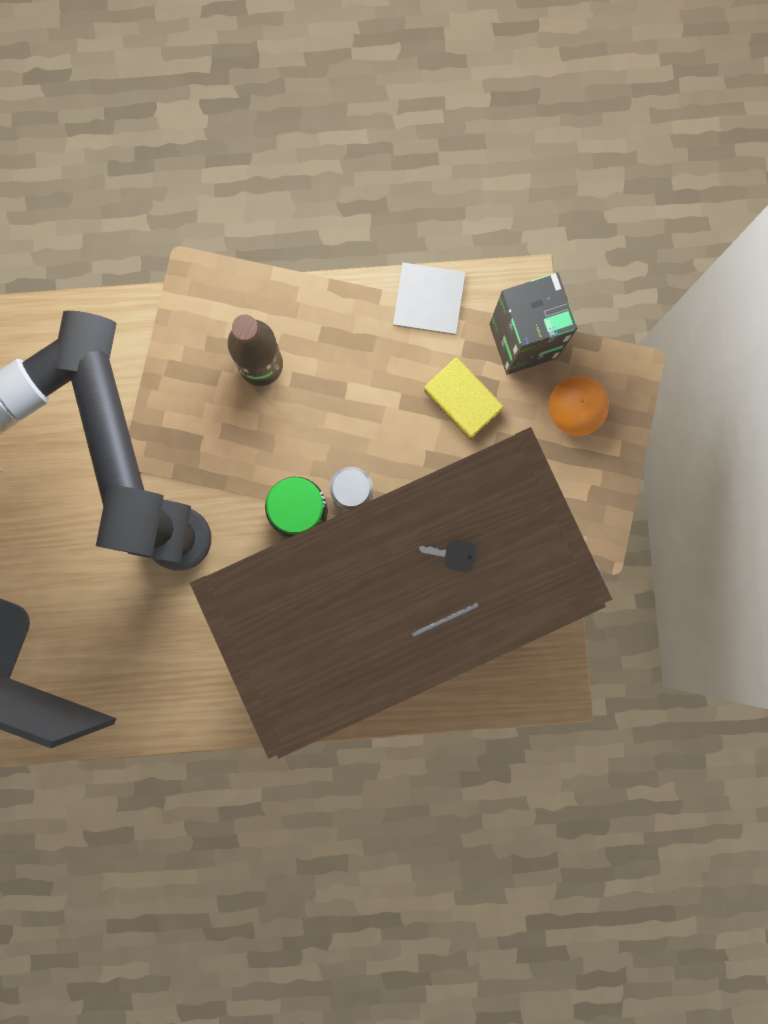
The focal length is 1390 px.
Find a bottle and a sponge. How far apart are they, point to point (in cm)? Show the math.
Bottle: at (255, 350), depth ≈ 168.4 cm
Sponge: at (463, 398), depth ≈ 182.4 cm
Difference in the image plane ≈ 26.4 cm
Depth difference = 182.4 − 168.4 = 14.0 cm
Total distance = √(difference in the image plane² + depth difference²) = √(26.4² + 14.0²) = 29.9 cm
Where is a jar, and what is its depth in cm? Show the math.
Position in the image: (295, 506)
Opposite edges: (267, 516), (321, 492)
Span in pixels = √((321 − 267)² + (516 − 492)²) = 59 px
Physical span ≈ 7.4 cm
Depth = focal length × physical span ÷ span in pixels = 1390 × 7.4 ÷ 59 = 174.3 cm
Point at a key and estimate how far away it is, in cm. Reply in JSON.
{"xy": [455, 554], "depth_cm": 117.9}
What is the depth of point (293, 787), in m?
2.613
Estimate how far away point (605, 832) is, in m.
2.610
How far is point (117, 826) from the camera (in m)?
2.605
